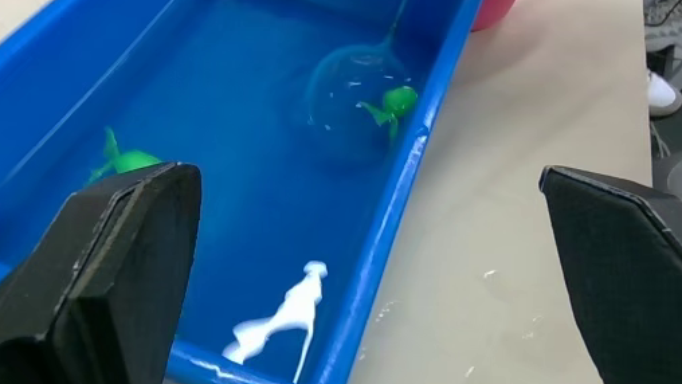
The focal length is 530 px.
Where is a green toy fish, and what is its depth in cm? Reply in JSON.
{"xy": [400, 100], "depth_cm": 31.3}
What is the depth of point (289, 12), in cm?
36.7
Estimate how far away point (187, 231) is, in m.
0.090
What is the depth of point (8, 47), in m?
0.223
